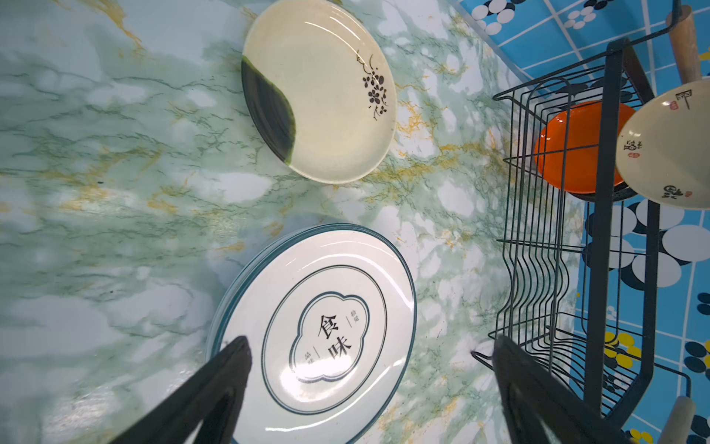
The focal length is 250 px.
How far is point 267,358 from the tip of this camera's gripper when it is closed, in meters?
0.133

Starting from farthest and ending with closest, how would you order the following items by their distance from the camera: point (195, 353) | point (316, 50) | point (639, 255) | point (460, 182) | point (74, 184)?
point (639, 255) → point (460, 182) → point (316, 50) → point (195, 353) → point (74, 184)

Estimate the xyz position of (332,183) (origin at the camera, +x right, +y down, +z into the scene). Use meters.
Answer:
(-0.031, -0.022, 0.231)

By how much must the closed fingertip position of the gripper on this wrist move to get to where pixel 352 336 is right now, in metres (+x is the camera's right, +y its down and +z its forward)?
(-0.013, 0.061, 0.136)

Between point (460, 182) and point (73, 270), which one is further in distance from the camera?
point (460, 182)

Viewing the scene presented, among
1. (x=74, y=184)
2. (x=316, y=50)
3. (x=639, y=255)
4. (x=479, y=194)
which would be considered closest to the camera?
(x=74, y=184)

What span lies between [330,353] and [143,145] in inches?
8.10

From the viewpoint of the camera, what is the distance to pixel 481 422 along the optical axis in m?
0.416

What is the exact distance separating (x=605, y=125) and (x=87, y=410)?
0.500 m

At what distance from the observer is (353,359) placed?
0.232 meters

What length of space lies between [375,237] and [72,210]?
0.671 ft

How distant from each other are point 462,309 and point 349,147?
0.288 meters

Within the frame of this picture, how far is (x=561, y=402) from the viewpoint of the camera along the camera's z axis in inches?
2.56

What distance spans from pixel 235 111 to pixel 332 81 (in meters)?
0.097

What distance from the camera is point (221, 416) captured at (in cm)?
8.1

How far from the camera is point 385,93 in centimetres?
27.0

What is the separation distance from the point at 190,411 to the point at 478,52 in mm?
477

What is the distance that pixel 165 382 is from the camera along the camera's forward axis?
0.178 m

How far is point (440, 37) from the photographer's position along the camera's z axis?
0.335 m

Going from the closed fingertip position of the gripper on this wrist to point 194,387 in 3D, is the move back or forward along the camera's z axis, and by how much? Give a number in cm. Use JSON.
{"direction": "back", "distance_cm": 2.7}

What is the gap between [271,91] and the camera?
0.676 feet

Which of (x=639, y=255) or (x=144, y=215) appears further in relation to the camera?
(x=639, y=255)

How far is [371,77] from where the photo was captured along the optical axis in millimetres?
265

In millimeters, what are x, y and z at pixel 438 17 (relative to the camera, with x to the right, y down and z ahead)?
(95, -239, 332)

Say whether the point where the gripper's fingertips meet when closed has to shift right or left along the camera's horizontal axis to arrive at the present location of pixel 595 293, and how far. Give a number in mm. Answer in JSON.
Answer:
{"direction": "right", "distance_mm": 245}

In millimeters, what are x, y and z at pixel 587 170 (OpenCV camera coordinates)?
(388, -63, 437)
